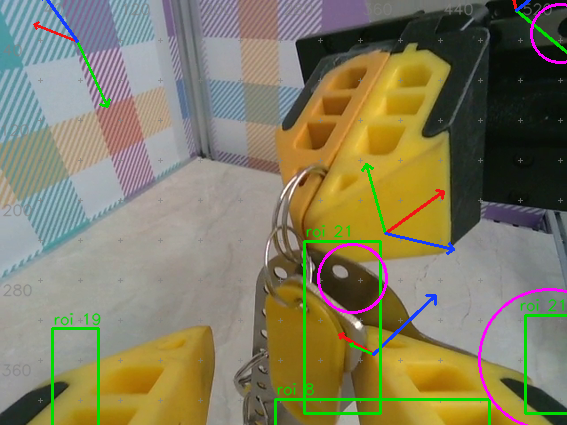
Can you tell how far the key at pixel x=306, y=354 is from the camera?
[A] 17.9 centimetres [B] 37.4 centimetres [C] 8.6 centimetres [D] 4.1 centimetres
C

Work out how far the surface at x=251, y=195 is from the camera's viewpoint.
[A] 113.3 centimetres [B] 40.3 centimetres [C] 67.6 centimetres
C

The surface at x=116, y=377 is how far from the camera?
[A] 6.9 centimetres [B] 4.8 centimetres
A

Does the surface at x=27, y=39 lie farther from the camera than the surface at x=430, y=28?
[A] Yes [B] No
A

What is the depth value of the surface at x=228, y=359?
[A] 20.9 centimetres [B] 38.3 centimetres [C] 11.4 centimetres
B

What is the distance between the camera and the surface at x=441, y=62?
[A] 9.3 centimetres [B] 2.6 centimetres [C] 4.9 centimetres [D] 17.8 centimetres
A

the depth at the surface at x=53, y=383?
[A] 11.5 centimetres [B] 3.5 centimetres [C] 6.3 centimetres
C

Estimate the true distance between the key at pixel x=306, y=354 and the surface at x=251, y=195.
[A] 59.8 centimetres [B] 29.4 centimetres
A

